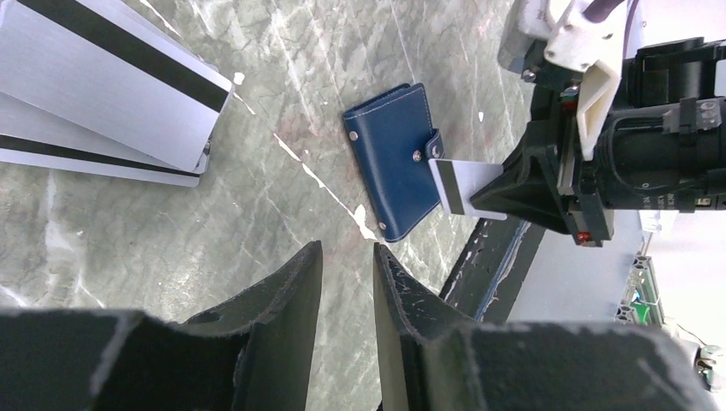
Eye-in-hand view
Relative to the thin white credit card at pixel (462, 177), is the gripper positioned on the left or the right in this image?
left

Suppose the navy card holder at pixel (394, 136) doesn't move. Would the gripper need to move left to come in line with it? (Y/N)
N

Does a forward move of 6cm leave the gripper's fingertips short of the navy card holder at pixel (394, 136)? (Y/N)
Y

